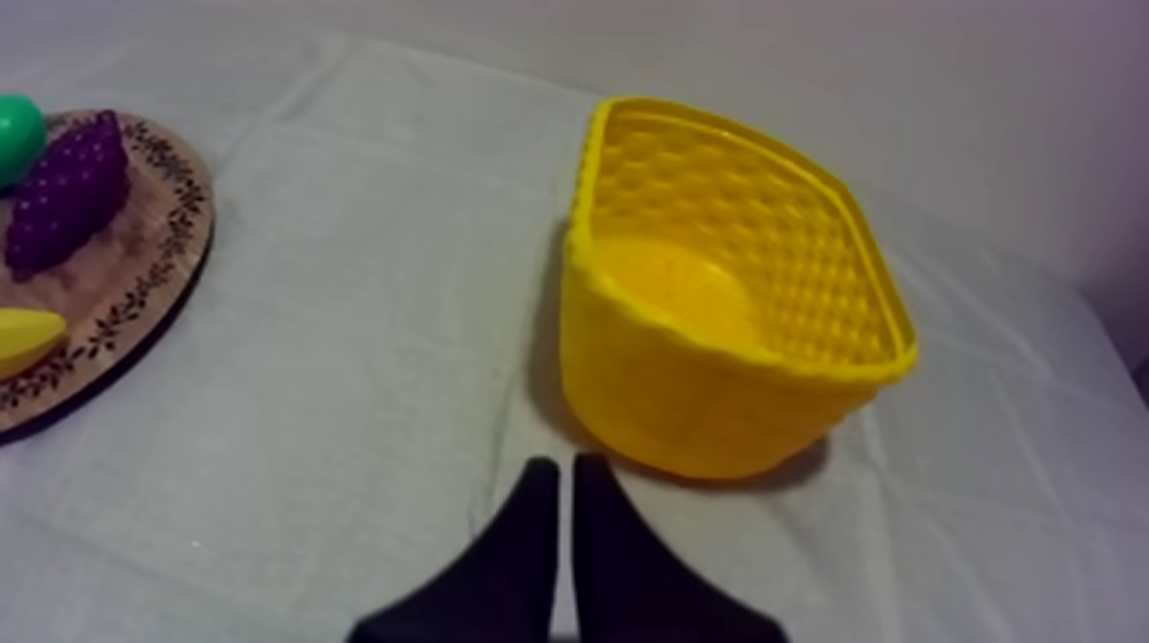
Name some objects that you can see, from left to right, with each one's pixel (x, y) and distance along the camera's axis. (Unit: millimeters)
- purple toy grapes: [79, 183]; 295 mm
- brown patterned plate: [129, 283]; 302 mm
- yellow plastic basket: [727, 300]; 453 mm

